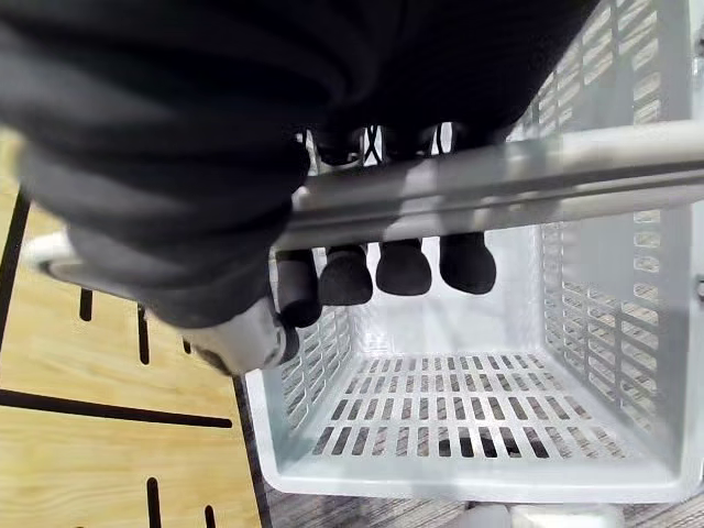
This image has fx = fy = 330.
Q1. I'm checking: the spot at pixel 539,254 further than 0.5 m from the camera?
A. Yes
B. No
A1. B

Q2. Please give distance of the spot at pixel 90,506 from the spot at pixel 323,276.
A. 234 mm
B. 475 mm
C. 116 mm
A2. B

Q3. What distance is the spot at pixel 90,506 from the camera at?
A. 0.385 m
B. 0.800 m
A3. A

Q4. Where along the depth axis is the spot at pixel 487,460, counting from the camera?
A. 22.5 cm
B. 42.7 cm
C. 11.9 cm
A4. A

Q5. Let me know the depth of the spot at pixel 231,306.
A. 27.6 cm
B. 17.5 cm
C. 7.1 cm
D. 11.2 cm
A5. C

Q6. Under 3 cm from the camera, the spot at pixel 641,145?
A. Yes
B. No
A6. B

